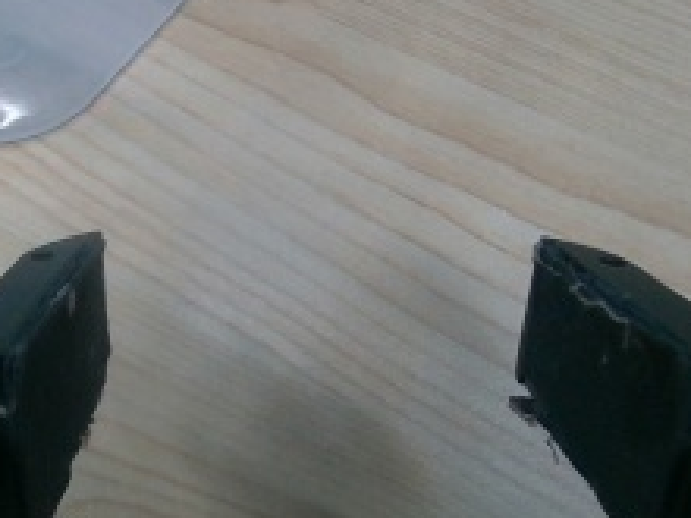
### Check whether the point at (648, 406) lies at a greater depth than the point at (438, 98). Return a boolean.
false

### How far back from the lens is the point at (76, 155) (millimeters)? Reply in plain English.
Around 148 millimeters.

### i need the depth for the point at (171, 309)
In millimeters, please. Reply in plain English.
Depth: 135 millimeters.

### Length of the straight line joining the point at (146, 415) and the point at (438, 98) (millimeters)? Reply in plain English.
It's about 101 millimeters.

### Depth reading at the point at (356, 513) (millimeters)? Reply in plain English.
Somewhere near 123 millimeters.

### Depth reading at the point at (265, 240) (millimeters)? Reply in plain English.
I'd say 145 millimeters.

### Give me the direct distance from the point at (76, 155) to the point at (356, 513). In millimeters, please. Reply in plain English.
Best guess: 96 millimeters.

